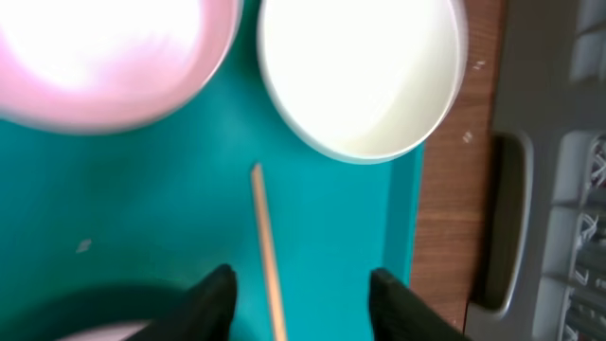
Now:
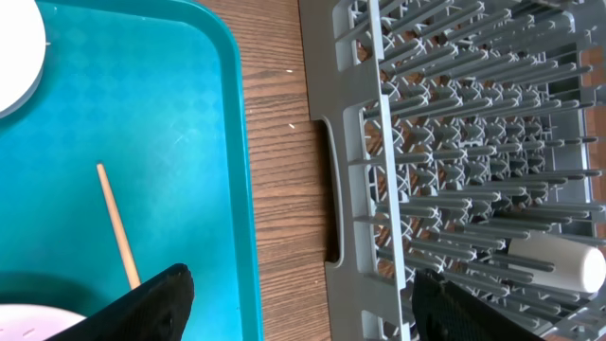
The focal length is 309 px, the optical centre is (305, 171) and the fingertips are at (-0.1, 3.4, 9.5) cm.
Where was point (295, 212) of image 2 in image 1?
[450, 240]
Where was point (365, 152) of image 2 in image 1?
[585, 194]
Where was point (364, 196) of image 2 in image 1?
[567, 249]
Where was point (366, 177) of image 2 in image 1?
[578, 228]
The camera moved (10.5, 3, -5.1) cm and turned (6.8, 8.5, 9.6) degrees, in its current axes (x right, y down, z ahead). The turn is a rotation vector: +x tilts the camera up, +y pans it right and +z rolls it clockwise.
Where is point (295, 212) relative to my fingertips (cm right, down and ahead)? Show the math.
Match in image 1: (450, 240)
Lens distortion: small
With the camera's turn undone = (450, 240) rotated by (-6.8, -8.5, -9.6) degrees = (413, 253)
Disparity in x = 413 - 295 = 118 px
Pixels from centre = 413 - 305 = 108 px
Depth = (focal length · move right - pixels from centre · move ahead) / disparity = (309 · 10.5 - 108 · (-5.1)) / 118 = (3244.5 - (-550.8)) / 118 = 3795.3 / 118 = 32.2 cm
Right of the camera ≈ -0.9 cm
Down from the camera ≈ 4.2 cm
Offset = (right, down, depth) - fingertips = (-0.9, 4.2, 32.2) - (-0.1, 3.4, 9.5) = (-0.8, 0.8, 22.7) cm
Would the fingertips close on that exact spot? no
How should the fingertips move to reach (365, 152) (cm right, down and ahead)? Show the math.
Match in image 1: (585, 194)
Lens distortion: small
With the camera's turn undone = (585, 194) rotated by (-6.8, -8.5, -9.6) degrees = (515, 188)
Disparity in x = 515 - 365 = 150 px
Pixels from centre = 515 - 305 = 210 px
Depth = (focal length · move right - pixels from centre · move ahead) / disparity = (309 · 10.5 - 210 · (-5.1)) / 150 = (3244.5 - (-1071)) / 150 = 4315.5 / 150 = 28.8 cm
Right of the camera ≈ 5.7 cm
Down from the camera ≈ -1.9 cm
Offset = (right, down, depth) - fingertips = (5.7, -1.9, 28.8) - (-0.1, 3.4, 9.5) = (5.8, -5.3, 19.3) cm
Would the fingertips close on that exact spot? no
